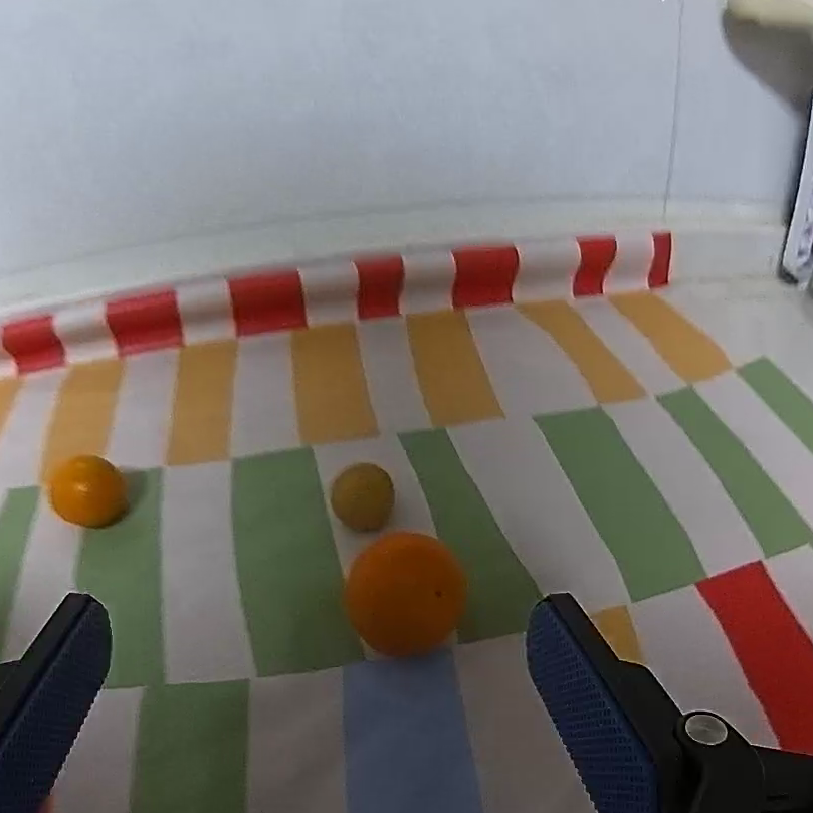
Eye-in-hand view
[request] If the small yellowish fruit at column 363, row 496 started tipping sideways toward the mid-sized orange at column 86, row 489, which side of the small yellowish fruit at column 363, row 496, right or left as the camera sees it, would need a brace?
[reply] Left.
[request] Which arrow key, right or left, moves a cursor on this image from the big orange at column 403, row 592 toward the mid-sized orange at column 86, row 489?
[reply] Left.
